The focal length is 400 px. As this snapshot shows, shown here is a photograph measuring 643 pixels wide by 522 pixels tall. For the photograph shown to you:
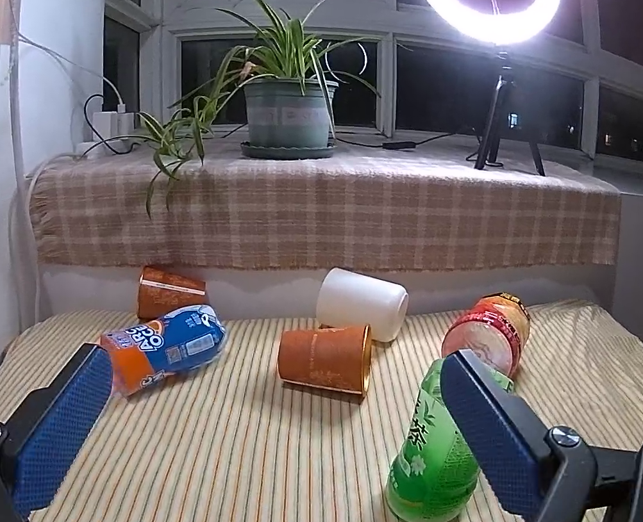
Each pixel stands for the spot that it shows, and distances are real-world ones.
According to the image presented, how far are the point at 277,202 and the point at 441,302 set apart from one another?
0.274 m

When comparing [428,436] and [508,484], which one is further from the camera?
[428,436]

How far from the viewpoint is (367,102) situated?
3.892 ft

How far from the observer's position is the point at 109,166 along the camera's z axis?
0.470m

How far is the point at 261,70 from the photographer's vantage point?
0.511 m

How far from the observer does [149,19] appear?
90.2 cm

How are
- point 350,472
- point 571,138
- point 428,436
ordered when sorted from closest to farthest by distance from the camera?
point 428,436
point 350,472
point 571,138

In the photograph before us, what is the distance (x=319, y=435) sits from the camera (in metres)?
0.326

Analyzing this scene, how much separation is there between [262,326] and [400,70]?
3.274 ft

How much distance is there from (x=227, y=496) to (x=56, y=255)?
1.373ft

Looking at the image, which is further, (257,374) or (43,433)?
(257,374)

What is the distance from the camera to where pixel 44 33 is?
416mm

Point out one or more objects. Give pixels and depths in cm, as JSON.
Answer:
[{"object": "table", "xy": [207, 473], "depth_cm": 27.2}, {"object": "white cup", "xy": [361, 303], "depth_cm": 45.1}, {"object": "orange cup", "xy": [322, 361], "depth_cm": 35.6}, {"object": "green cup", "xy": [431, 460], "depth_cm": 22.0}, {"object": "blue can", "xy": [162, 348], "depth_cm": 34.8}]

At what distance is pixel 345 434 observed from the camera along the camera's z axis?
327 millimetres

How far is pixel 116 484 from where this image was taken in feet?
0.791

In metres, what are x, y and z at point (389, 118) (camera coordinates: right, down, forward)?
(0.222, -0.443, 1.178)

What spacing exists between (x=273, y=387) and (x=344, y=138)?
3.012 feet

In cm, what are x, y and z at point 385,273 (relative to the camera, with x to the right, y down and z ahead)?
(8.6, 1.7, 52.7)
